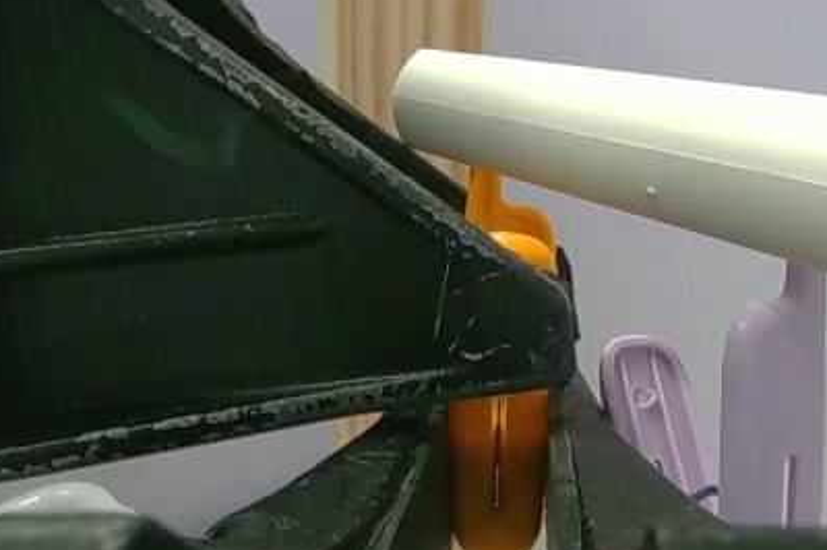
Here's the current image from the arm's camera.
**Question:** Please find the distance between the orange clip located at column 507, row 507 and the gripper's fingertips. Spell it out.
**Answer:** Seven centimetres.

**Question:** Is the purple clip located at column 774, row 358 positioned to the left or right of the gripper in this frame?
**Answer:** Right.

**Question:** In this picture, how far from the camera is the purple clip located at column 774, row 358? Spell it out.
**Answer:** Ten centimetres.

